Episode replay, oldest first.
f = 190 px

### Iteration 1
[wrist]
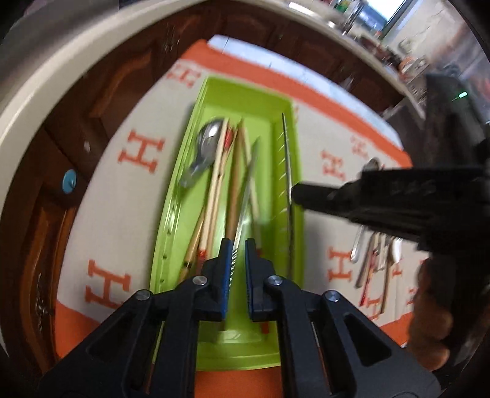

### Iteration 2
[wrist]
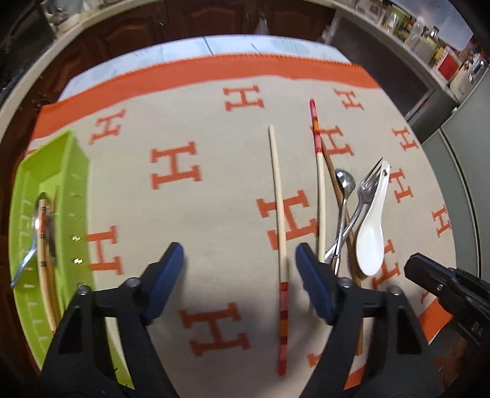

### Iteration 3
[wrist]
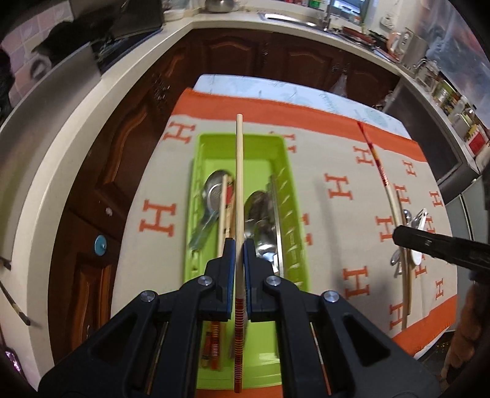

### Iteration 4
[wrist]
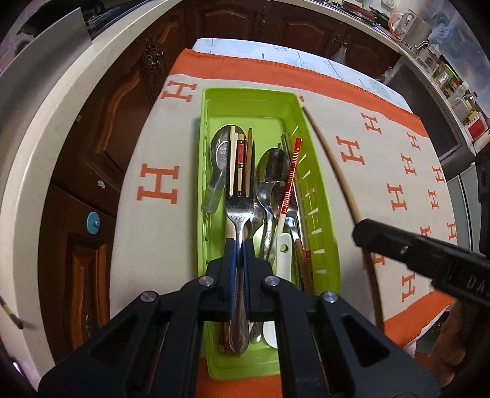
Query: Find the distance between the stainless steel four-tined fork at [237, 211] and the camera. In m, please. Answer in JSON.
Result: {"answer_m": 0.137}
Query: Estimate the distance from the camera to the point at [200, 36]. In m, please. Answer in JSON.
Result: {"answer_m": 0.619}
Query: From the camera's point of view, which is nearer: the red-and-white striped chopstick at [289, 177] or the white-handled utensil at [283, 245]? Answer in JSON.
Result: {"answer": "white-handled utensil"}
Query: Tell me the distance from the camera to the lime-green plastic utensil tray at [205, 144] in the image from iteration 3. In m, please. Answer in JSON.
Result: {"answer_m": 0.253}
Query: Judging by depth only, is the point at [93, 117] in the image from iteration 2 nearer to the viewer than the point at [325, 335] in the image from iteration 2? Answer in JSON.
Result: {"answer": false}
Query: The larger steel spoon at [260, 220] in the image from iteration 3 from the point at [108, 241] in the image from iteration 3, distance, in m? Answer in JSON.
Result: {"answer_m": 0.291}
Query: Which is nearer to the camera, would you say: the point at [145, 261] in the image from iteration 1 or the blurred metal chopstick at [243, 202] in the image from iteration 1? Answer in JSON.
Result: {"answer": "point at [145, 261] in the image from iteration 1"}
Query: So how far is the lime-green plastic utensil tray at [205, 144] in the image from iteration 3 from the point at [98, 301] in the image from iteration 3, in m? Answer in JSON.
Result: {"answer_m": 0.341}
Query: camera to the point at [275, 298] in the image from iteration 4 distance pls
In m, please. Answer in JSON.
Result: {"answer_m": 0.071}
